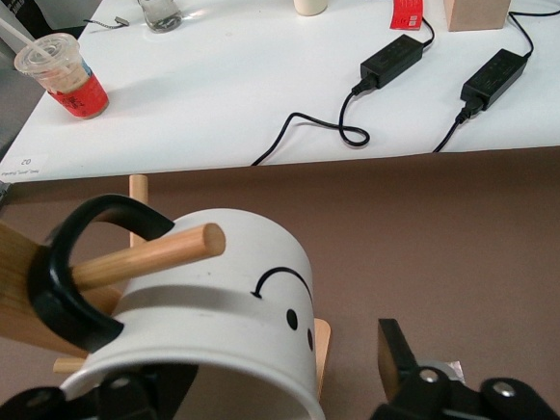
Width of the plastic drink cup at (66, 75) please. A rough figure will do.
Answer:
I'd say 3 inches.
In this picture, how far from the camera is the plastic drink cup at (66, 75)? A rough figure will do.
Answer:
It's roughly 24 inches from the lens.
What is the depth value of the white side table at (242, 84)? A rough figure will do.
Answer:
I'd estimate 26 inches.
